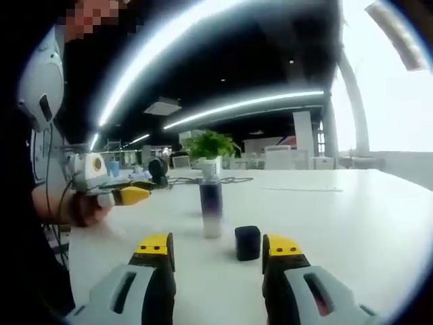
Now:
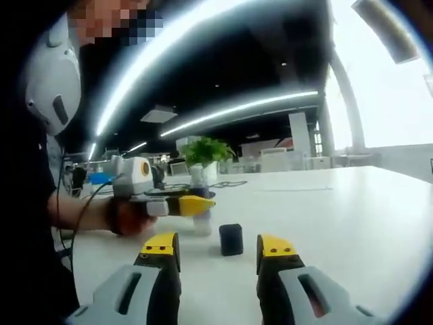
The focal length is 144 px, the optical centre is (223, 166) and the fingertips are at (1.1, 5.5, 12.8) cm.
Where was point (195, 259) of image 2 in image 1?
[202, 262]
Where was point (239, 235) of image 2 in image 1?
[257, 238]
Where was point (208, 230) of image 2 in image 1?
[218, 231]
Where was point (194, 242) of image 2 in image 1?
[202, 244]
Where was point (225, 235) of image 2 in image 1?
[242, 238]
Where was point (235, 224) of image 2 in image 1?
[251, 226]
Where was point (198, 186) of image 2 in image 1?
[211, 183]
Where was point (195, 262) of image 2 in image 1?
[202, 265]
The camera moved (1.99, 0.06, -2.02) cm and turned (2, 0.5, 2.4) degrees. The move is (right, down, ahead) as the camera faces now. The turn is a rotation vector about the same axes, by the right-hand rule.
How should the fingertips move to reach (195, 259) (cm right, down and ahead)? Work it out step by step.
Same point in image 1: (202, 262)
Lens distortion: too large to triangulate
Estimated depth ≈ 15.6 cm
Right of the camera ≈ -3.5 cm
Down from the camera ≈ 12.1 cm
Offset = (right, down, depth) - fingertips = (-3.5, 12.1, 15.6) - (1.1, 5.5, 12.8) = (-4.6, 6.6, 2.8) cm
Between the fingers? no
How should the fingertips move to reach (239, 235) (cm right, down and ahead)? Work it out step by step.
Same point in image 1: (257, 238)
Lens distortion: too large to triangulate
Estimated depth ≈ 16.6 cm
Right of the camera ≈ 2.0 cm
Down from the camera ≈ 8.6 cm
Offset = (right, down, depth) - fingertips = (2.0, 8.6, 16.6) - (1.1, 5.5, 12.8) = (0.9, 3.1, 3.8) cm
Between the fingers? no
